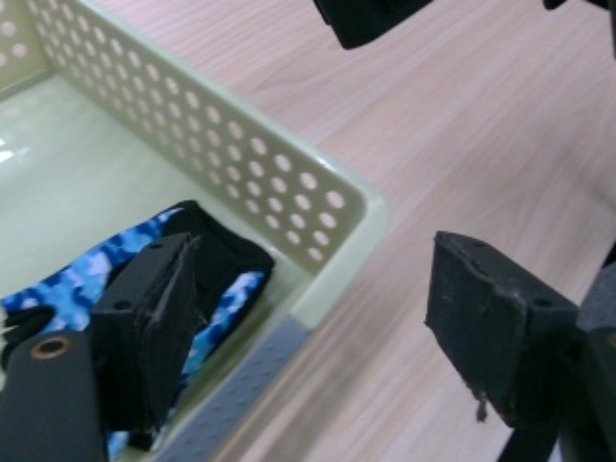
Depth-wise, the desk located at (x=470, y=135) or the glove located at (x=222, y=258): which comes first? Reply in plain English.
Of the desk located at (x=470, y=135) and the glove located at (x=222, y=258), the camera is closer to the glove.
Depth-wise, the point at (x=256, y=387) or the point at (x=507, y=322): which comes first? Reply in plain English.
Of the point at (x=256, y=387) and the point at (x=507, y=322), the camera is closer to the point at (x=507, y=322).
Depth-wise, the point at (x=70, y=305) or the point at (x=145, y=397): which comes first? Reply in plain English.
Of the point at (x=70, y=305) and the point at (x=145, y=397), the camera is closer to the point at (x=145, y=397).
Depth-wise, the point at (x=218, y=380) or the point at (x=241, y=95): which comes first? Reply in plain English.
Of the point at (x=218, y=380) and the point at (x=241, y=95), the camera is closer to the point at (x=218, y=380).
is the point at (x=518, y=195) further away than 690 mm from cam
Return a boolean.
False
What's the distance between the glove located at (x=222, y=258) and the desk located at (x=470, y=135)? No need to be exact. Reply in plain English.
distance from the glove located at (x=222, y=258) to the desk located at (x=470, y=135) is roughly 221 mm
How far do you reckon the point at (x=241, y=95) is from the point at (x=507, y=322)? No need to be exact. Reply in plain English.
The distance of the point at (x=241, y=95) from the point at (x=507, y=322) is about 283 mm.
